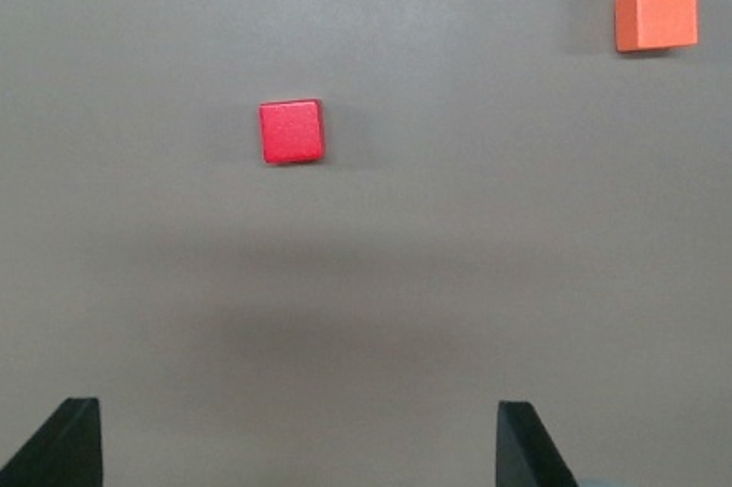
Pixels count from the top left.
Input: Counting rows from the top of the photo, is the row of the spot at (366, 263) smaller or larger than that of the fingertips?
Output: smaller
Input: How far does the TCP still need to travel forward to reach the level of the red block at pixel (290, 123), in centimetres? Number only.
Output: 40.2
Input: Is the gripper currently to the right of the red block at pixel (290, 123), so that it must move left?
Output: yep
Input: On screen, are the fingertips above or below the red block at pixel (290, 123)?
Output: below
